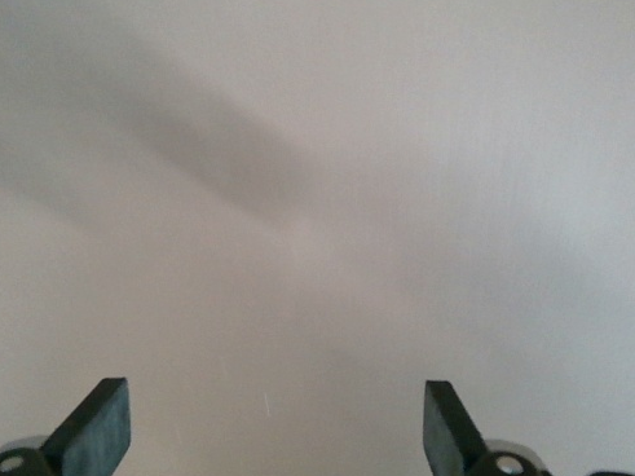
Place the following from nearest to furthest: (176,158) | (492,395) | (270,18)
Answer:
(270,18)
(176,158)
(492,395)

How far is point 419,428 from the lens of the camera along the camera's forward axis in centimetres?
31.3

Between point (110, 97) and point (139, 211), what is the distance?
57mm

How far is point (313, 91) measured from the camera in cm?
23.2

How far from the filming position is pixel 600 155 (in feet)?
0.820

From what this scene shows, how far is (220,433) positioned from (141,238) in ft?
0.437

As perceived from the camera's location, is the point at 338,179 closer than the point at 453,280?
Yes

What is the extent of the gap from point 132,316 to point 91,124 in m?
0.105

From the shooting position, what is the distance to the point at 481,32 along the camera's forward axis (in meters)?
0.225

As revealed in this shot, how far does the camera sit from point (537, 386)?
304 mm

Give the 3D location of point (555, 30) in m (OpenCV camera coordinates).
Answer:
(0.109, -0.095, 0.226)

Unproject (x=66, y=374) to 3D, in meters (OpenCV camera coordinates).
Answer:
(-0.144, 0.078, 0.286)

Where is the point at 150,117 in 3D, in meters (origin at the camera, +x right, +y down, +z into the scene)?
(-0.079, -0.057, 0.233)

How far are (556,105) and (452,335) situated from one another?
0.439 ft

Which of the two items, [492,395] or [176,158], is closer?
[176,158]

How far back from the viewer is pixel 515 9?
0.727 ft

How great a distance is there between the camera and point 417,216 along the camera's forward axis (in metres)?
0.258

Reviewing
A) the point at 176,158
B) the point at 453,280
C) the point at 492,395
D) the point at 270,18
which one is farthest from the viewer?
the point at 492,395

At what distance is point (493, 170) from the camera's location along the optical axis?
0.822 feet

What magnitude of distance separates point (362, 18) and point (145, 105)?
0.107 meters

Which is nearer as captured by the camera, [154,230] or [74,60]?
[74,60]

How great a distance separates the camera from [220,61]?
225 mm

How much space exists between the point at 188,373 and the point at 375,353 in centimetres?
10.8
